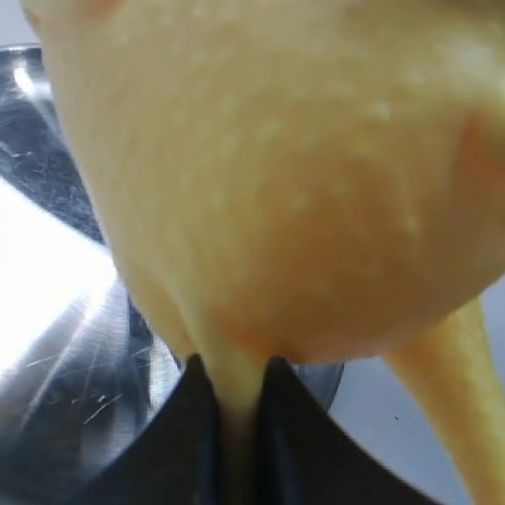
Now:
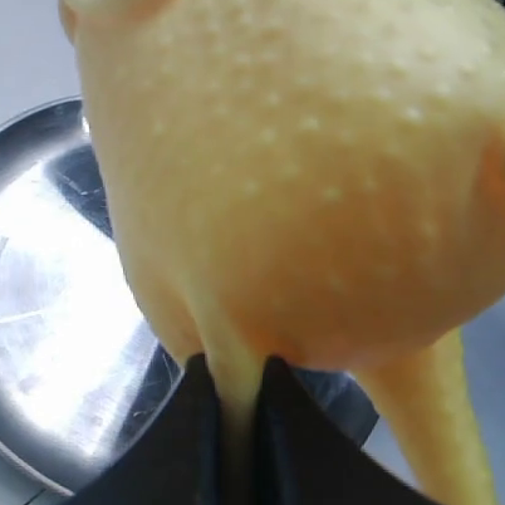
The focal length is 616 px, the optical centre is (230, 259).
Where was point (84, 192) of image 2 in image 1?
[16, 155]
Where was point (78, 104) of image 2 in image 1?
[9, 57]
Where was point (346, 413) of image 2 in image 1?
hidden
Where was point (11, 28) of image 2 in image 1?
out of view
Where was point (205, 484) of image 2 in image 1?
on the gripper
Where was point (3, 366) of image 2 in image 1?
out of view
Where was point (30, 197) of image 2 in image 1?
out of view
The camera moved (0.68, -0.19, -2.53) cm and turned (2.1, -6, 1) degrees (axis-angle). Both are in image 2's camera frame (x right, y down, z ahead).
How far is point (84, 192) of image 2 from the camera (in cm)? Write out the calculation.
In image 1: (16, 155)
Lens distortion: small
Without the rotation = (16, 155) rotated by (-2.1, 6, -1) degrees = (85, 184)
Disparity in y = 184 - 192 = -8 px, too small to triangulate
Depth ≈ 35.4 cm
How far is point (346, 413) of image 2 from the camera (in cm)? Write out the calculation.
In image 1: hidden, so can't triangulate
Depth ≈ 33.0 cm
